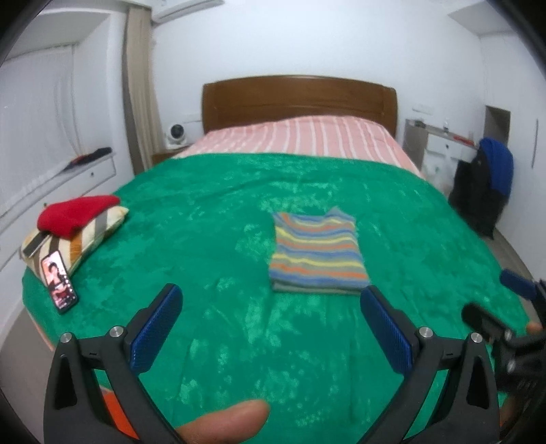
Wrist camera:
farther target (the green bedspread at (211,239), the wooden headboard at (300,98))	The wooden headboard.
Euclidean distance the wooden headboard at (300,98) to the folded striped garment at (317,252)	6 feet.
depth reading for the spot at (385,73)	5 feet.
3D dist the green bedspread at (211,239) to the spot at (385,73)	7 feet.
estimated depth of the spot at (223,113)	6 feet.
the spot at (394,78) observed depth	5 feet.
